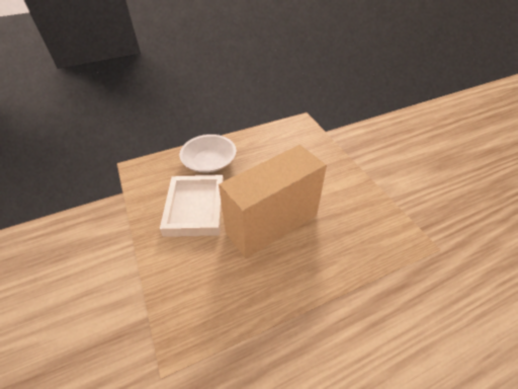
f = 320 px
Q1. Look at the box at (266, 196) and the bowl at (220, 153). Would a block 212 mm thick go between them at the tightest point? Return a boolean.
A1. false

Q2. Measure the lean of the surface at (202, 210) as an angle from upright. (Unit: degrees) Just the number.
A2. 90

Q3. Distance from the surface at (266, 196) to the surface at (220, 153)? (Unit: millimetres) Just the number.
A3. 232

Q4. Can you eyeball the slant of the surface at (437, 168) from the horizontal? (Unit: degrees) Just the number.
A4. 0

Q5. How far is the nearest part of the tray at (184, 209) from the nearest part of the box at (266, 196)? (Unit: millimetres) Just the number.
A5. 8

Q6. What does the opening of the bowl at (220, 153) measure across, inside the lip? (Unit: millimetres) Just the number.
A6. 88

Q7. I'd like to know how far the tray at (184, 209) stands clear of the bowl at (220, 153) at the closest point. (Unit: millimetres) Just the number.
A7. 8

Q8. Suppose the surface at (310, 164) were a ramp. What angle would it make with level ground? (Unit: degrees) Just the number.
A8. 0

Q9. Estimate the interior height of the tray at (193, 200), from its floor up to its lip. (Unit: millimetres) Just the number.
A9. 11

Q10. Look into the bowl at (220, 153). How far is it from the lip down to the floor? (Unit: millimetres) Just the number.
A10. 18

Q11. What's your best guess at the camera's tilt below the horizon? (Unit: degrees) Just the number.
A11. 47

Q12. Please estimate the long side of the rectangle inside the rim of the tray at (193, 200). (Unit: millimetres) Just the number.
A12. 88

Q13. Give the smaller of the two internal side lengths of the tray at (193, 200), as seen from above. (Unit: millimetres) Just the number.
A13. 66

